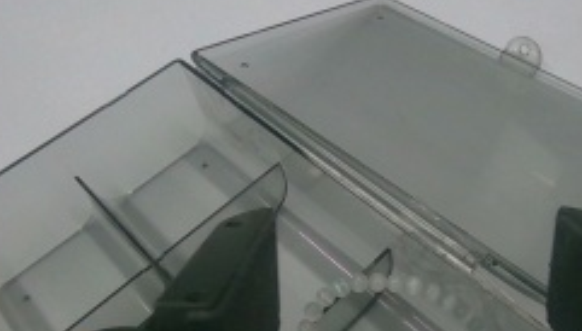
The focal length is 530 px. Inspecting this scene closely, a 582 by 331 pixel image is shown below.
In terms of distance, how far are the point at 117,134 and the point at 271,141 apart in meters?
0.07

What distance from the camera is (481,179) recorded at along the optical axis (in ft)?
0.70

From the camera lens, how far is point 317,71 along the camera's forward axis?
0.28 m

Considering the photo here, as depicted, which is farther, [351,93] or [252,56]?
[252,56]

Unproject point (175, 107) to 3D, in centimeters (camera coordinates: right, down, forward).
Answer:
(-4.9, -2.4, 23.7)

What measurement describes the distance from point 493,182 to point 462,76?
2.61 inches

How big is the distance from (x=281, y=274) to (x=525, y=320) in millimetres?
97

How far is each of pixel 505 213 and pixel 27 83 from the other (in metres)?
0.27

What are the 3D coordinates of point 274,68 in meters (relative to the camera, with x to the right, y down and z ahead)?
(-0.008, -0.050, 0.285)

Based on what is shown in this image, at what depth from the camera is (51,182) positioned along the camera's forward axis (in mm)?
218

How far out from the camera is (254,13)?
324 millimetres

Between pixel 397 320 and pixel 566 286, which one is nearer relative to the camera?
pixel 566 286

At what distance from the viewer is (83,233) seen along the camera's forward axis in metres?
0.24

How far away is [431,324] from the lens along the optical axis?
177 mm

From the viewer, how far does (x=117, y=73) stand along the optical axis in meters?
0.31

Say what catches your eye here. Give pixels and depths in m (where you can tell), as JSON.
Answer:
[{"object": "lid", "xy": [452, 105], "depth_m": 0.243}, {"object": "white bead bracelet", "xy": [428, 288]}]

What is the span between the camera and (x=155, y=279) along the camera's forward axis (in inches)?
7.90

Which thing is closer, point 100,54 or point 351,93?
point 351,93
